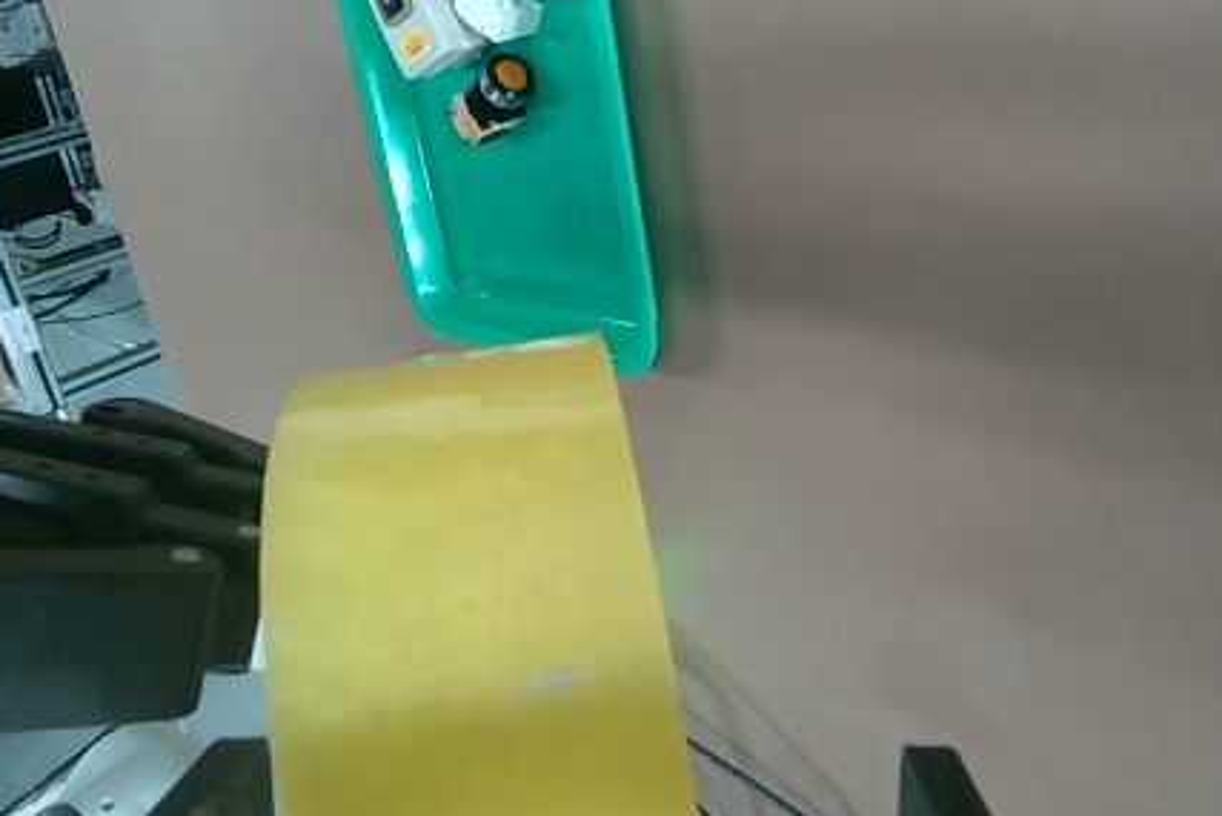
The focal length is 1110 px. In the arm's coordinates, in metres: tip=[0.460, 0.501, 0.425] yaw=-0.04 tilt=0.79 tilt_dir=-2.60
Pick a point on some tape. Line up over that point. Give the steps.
Tape: at (482, 651)
Spot straight below the gripper: (598, 774)
Gap right in the picture: about -0.010 m
Gap up in the picture: about 0.027 m
Picture right, in the arm's axes = (cos(yaw), sin(yaw)) = (cos(-0.04), sin(-0.04)) = (0.999, -0.040)
Picture up, in the arm's axes = (-sin(yaw), cos(yaw)) = (0.040, 0.999)
Move = gap right * picture right + gap up * picture up = -0.010 * (0.999, -0.040) + 0.027 * (0.040, 0.999) = (-0.009, 0.027) m
Target = tip + move = (0.460, 0.501) + (-0.009, 0.027) = (0.451, 0.528) m
Distance to move = sqrt((-0.009)^2 + 0.027^2) = 0.028 m
Already lined up (within 0.02 m)? 0.028 >= 0.02, so no
